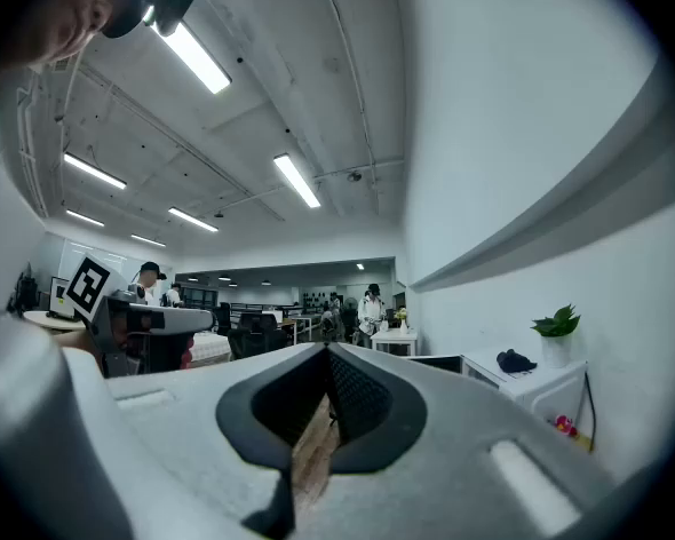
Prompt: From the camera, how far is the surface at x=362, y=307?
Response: approximately 2.88 meters

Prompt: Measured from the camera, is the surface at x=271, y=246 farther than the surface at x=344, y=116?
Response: yes

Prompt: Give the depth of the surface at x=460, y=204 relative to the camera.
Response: approximately 0.85 meters

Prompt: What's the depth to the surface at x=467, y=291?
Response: approximately 1.16 meters

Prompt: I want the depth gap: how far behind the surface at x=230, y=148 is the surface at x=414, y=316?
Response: approximately 1.10 meters

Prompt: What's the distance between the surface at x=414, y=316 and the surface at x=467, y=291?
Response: approximately 2.11 meters

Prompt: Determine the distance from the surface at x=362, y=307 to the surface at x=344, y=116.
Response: approximately 2.75 meters

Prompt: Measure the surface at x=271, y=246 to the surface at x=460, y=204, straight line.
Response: approximately 4.11 meters

